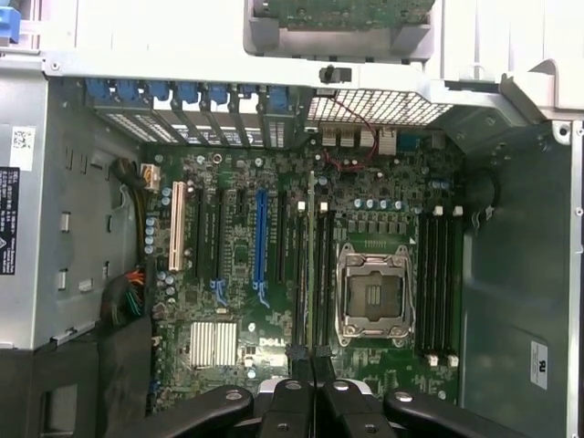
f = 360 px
The distance separating the processor socket at (374,301) and the motherboard at (252,285) is roughly twelve centimetres.
Measured across, the processor socket comes to eight centimetres.
The distance between the lens and the processor socket is thirty-six centimetres.
